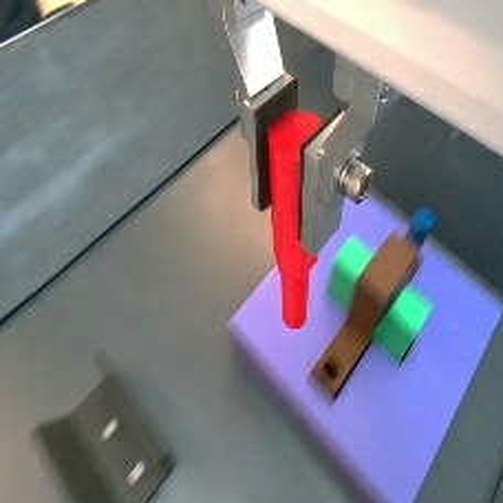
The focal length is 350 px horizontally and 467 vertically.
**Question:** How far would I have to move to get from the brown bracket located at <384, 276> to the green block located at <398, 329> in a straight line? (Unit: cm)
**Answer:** 5.2 cm

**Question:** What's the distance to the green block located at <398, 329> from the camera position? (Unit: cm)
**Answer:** 34.7 cm

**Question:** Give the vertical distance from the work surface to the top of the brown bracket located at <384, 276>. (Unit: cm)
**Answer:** 13.3 cm

